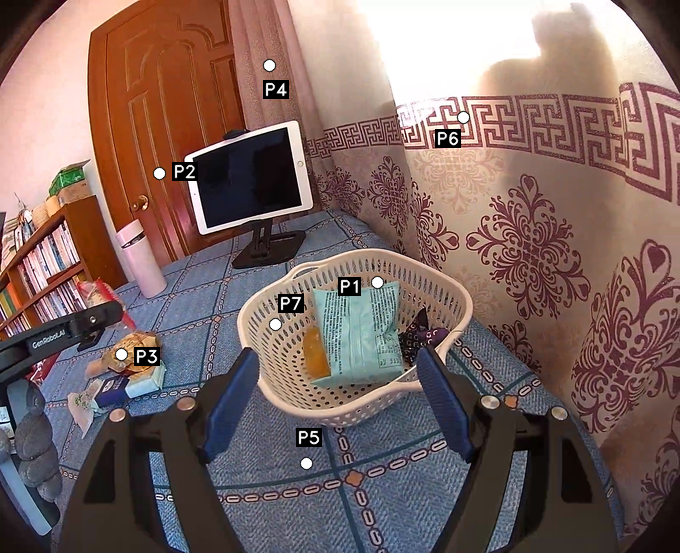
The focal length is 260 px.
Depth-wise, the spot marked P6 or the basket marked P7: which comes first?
the spot marked P6
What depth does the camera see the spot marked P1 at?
278mm
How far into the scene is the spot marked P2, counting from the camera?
853mm
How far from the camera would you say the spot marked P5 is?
160mm
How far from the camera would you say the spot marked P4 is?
509mm
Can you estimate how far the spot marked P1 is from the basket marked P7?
115mm
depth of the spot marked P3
228mm
